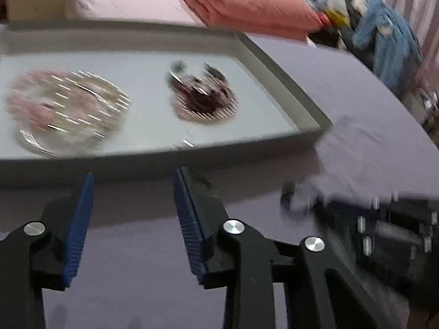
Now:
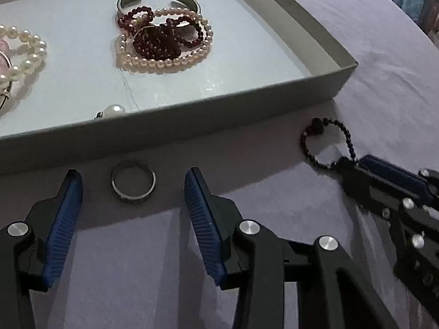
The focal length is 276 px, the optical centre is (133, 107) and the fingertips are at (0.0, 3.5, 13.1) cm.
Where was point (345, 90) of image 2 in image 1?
[323, 142]
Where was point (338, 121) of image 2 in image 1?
[317, 161]
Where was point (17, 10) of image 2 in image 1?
[89, 60]
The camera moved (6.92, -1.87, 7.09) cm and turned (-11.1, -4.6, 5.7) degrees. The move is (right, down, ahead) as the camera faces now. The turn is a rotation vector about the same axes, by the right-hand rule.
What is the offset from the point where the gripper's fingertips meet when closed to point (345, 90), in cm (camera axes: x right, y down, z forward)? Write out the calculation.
In image 1: (323, 142)
Lens distortion: too large to triangulate
Estimated depth ~ 17.2 cm
Right of the camera ~ 16.9 cm
Down from the camera ~ -1.3 cm
Offset = (right, down, depth) - fingertips = (16.9, -1.3, 17.2) - (0.0, 3.5, 13.1) = (16.9, -4.8, 4.1) cm
Between the fingers? no
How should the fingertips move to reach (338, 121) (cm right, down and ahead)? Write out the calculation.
In image 1: (317, 161)
Lens distortion: too large to triangulate
Estimated depth ~ 15.0 cm
Right of the camera ~ 14.0 cm
Down from the camera ~ 1.0 cm
Offset = (right, down, depth) - fingertips = (14.0, 1.0, 15.0) - (0.0, 3.5, 13.1) = (14.0, -2.5, 1.9) cm
Between the fingers? no
